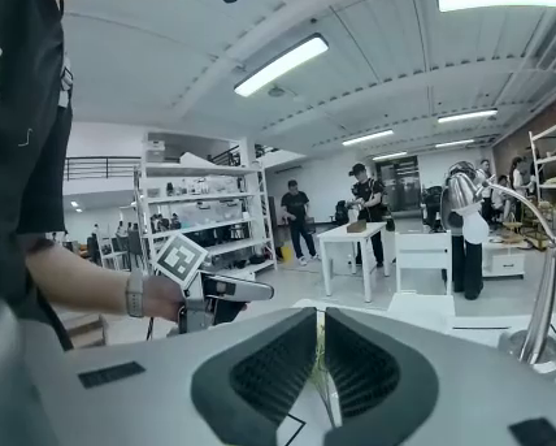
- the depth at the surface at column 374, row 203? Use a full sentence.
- In camera coordinates, the surface at column 374, row 203 has a depth of 2.48 meters.
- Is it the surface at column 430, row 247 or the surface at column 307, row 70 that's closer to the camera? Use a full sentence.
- In this photo, of the surface at column 430, row 247 and the surface at column 307, row 70, the one closer to the camera is the surface at column 430, row 247.
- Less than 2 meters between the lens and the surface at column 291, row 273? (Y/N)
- N
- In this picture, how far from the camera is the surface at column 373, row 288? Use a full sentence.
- The camera sees the surface at column 373, row 288 at a depth of 2.11 meters.
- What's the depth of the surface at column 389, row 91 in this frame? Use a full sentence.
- The distance from the camera to the surface at column 389, row 91 is 2.33 meters.
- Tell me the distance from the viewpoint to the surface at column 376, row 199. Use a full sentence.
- In camera coordinates, the surface at column 376, row 199 has a depth of 2.47 meters.
